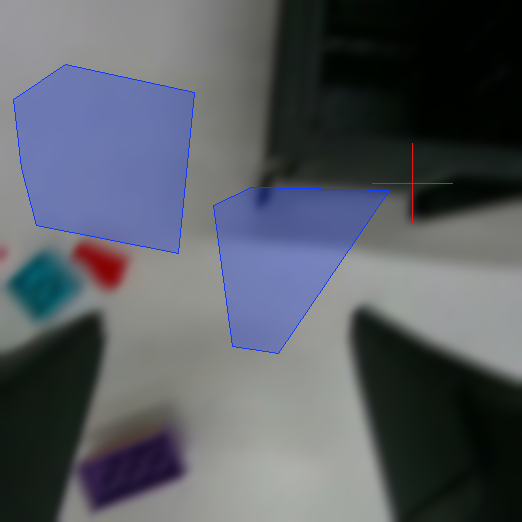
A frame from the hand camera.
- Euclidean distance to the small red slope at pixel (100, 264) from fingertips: 14.7 cm
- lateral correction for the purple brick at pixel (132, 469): Left
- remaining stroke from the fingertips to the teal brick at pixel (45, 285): 8.2 cm
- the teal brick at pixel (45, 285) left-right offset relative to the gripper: Left: 11.8 cm
